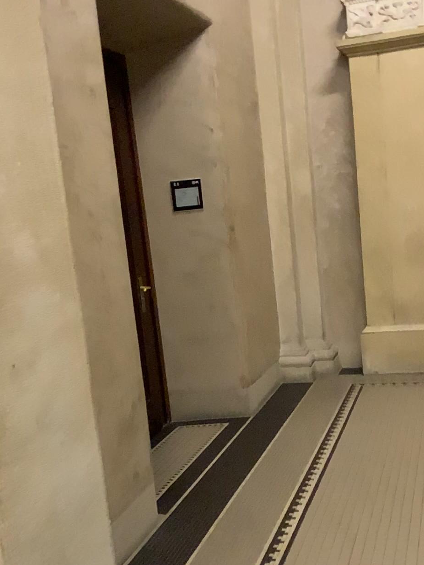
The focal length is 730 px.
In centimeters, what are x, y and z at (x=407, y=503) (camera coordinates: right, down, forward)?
(93, 105, 341)

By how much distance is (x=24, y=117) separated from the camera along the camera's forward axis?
80.0 inches

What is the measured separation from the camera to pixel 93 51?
3305 millimetres

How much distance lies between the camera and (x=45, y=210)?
2.09 meters

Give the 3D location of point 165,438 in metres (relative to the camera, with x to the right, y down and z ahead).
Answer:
(-0.30, 1.02, 4.77)

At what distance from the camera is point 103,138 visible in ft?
11.1

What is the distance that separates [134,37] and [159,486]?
2747 millimetres

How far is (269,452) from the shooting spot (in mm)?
4353

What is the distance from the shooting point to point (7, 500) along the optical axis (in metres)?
1.82

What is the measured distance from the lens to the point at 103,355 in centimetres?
313

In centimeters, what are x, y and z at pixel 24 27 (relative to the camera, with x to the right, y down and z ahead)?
(-51, -69, 207)

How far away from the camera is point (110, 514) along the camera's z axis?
120 inches

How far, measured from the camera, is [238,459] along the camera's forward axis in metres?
4.29
